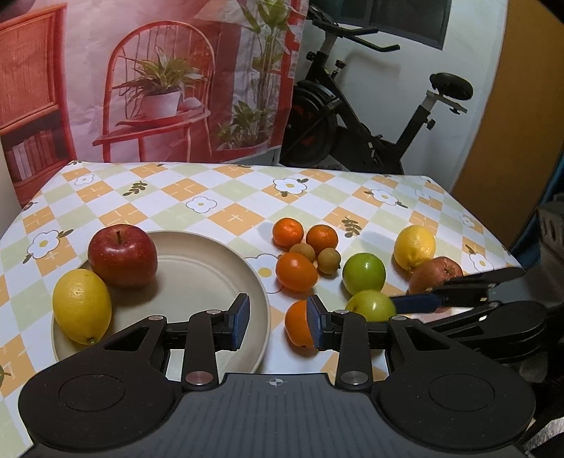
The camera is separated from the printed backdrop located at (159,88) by 68.1 centimetres.
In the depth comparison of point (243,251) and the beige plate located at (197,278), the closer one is the beige plate located at (197,278).
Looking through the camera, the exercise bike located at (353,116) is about 117.4 centimetres away.
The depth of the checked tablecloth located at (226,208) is 36.4 centimetres.
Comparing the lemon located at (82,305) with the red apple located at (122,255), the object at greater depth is the red apple.
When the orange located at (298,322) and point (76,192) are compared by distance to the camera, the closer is the orange located at (298,322).
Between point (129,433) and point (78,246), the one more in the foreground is point (129,433).
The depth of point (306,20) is 101.9 centimetres.
